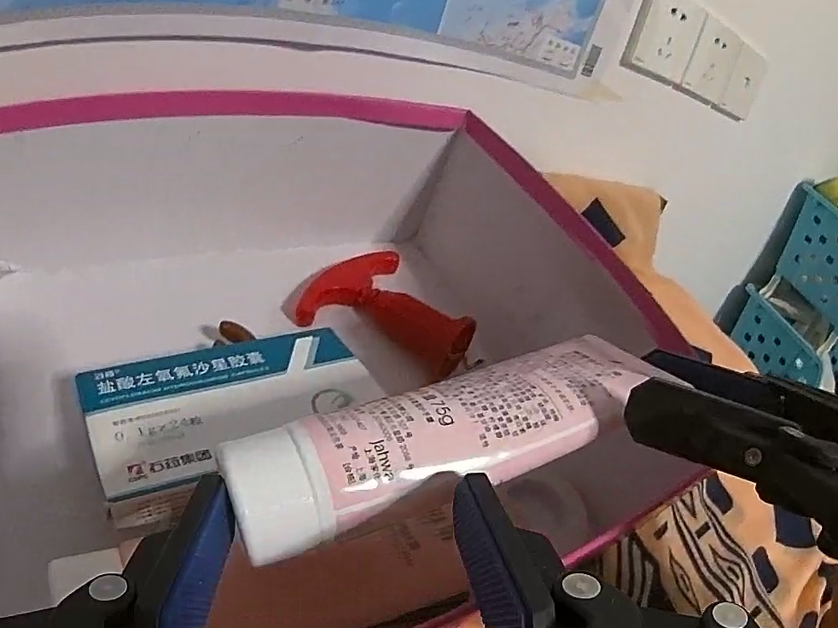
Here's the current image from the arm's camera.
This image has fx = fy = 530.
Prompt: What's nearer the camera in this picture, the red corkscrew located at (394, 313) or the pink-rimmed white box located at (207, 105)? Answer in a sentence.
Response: Out of the red corkscrew located at (394, 313) and the pink-rimmed white box located at (207, 105), closest to the camera is the pink-rimmed white box.

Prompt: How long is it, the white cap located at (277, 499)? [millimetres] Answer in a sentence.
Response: The longest side of the white cap located at (277, 499) is approximately 29 millimetres.

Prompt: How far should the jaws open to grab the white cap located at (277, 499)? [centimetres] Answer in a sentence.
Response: A grasp on the white cap located at (277, 499) requires a jaw opening of about 1.9 centimetres.

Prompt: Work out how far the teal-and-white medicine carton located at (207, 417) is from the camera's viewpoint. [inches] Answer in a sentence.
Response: The distance from the camera to the teal-and-white medicine carton located at (207, 417) is 7.3 inches.

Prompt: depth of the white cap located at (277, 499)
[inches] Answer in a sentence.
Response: Looking through the camera, the white cap located at (277, 499) is about 4.4 inches away.

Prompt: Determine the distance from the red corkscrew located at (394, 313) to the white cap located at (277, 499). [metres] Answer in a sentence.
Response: A string stretched from the red corkscrew located at (394, 313) to the white cap located at (277, 499) would measure 0.183 metres.

